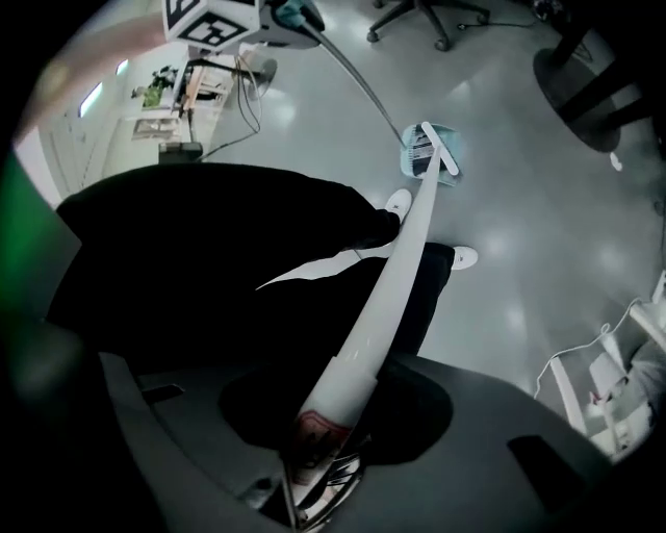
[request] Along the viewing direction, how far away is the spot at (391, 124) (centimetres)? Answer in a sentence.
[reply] The distance from the camera to the spot at (391, 124) is 59.4 centimetres.
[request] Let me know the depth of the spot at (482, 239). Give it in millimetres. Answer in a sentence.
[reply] The estimated depth of the spot at (482, 239) from the camera is 555 millimetres.
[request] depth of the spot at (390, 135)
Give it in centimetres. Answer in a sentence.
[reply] The distance between the lens and the spot at (390, 135) is 62.0 centimetres.
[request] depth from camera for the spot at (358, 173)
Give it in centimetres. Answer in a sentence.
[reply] The spot at (358, 173) appears at a camera distance of 78.3 centimetres.
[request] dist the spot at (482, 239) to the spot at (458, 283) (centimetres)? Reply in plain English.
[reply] Straight-line distance, the spot at (482, 239) to the spot at (458, 283): 24.2 centimetres.
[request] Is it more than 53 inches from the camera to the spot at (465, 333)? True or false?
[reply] false
